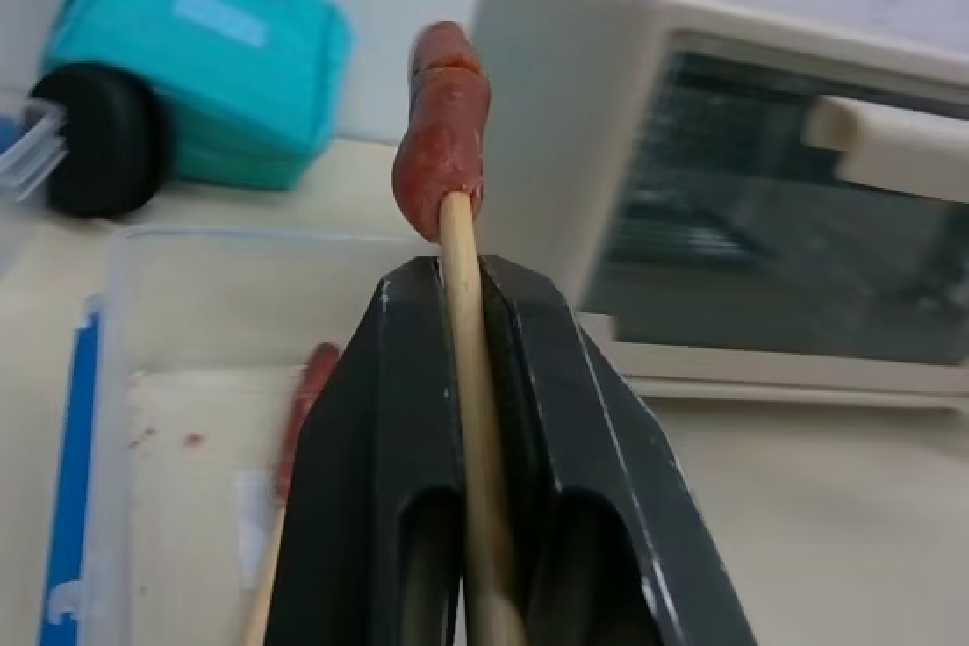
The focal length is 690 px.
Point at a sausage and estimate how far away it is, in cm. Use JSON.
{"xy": [439, 148], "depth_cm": 11.5}
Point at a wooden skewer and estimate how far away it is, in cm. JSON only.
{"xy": [495, 622], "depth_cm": 6.0}
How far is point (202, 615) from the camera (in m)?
0.20
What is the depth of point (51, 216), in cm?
40.7
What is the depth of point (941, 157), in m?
0.26
